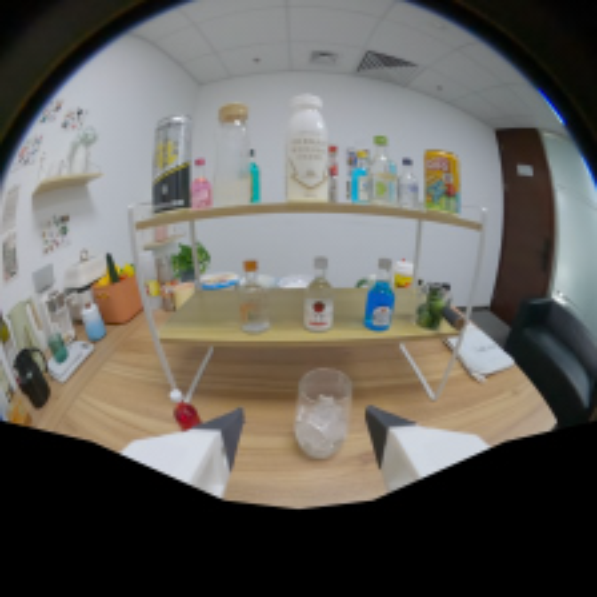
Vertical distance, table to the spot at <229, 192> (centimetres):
34.6
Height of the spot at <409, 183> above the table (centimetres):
37.7
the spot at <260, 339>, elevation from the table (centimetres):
15.9
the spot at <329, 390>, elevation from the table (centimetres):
9.9
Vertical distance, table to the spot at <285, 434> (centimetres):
0.0
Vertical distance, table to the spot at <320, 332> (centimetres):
16.0
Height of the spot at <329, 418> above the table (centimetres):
11.1
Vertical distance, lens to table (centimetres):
32.4
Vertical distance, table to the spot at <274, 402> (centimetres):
0.0
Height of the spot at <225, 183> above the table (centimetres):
35.8
